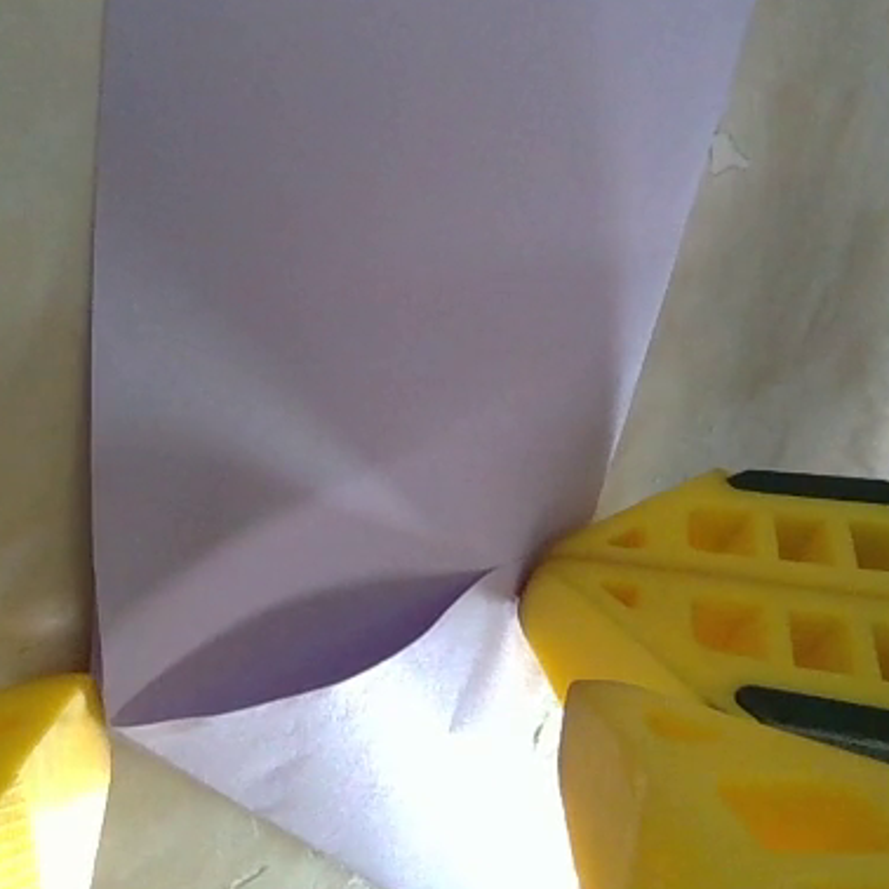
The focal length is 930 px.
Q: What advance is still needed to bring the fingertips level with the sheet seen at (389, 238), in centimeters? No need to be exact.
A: 3 centimeters.
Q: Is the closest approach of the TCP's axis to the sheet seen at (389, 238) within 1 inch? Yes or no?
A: No.
